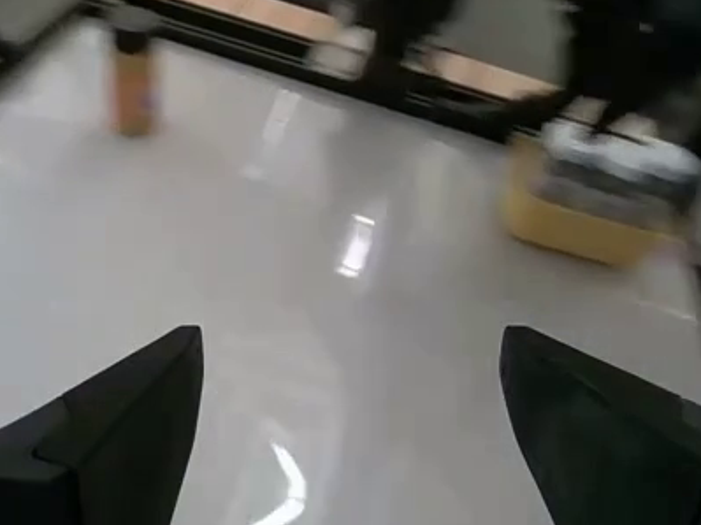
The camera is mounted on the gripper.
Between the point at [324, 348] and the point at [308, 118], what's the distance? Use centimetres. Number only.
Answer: 29.6
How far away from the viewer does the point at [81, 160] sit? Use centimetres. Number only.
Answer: 50.7
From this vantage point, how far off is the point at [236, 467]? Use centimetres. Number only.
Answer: 36.6
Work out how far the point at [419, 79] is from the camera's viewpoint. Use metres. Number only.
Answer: 0.695
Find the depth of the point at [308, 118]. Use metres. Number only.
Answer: 0.630
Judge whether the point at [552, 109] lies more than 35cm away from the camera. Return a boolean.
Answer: True
